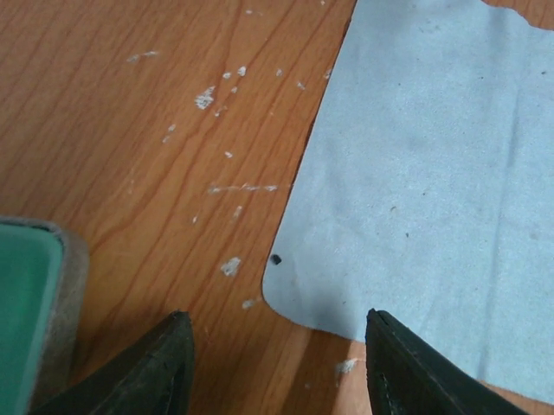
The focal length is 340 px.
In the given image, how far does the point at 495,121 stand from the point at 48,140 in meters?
0.156

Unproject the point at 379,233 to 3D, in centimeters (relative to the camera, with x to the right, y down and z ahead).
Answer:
(3.5, 0.8, 11.2)

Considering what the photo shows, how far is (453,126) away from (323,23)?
0.202 feet

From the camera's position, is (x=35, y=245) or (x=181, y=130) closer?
(x=35, y=245)

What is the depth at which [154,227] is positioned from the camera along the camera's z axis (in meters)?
0.103

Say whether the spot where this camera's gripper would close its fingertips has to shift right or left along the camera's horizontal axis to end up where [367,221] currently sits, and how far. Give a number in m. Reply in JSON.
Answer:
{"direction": "right", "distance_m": 0.030}

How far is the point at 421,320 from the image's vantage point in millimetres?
109

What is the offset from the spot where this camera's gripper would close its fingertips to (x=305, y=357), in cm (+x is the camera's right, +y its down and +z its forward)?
(0.8, 1.0, 0.7)

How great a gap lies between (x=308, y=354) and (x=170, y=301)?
44 mm

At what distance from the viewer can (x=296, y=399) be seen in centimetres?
9.9

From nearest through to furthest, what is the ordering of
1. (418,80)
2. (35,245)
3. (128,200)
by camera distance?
(35,245) < (128,200) < (418,80)

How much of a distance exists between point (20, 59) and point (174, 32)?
49 millimetres

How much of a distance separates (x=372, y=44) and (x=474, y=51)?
0.043 metres

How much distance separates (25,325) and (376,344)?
9.0 cm

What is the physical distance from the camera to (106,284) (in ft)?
0.321

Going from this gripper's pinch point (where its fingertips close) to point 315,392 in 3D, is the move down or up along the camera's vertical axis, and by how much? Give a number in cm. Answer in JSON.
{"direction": "down", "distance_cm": 2.0}

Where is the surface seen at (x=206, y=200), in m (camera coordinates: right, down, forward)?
(-0.021, -0.003, 0.107)

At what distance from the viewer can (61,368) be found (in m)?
0.086

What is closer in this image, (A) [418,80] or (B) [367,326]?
(B) [367,326]

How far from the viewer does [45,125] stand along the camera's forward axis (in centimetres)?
10.4

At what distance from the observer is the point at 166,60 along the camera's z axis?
0.114 meters

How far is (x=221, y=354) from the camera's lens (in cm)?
9.9

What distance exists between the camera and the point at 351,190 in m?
0.114

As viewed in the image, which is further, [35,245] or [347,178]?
[347,178]

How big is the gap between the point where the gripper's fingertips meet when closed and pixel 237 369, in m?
0.018

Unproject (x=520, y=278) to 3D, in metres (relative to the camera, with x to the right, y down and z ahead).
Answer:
(0.086, 0.024, 0.116)

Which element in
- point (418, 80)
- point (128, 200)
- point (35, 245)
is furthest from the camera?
point (418, 80)
